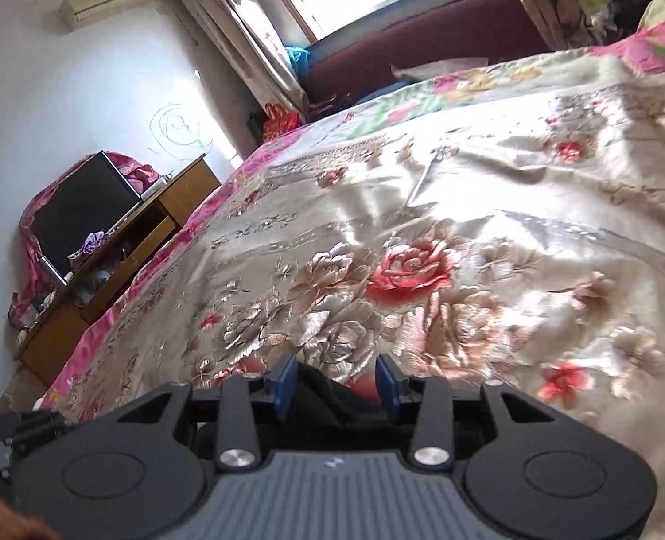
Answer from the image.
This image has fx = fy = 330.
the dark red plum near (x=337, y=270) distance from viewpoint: Dark red plum not visible
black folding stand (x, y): Black folding stand not found
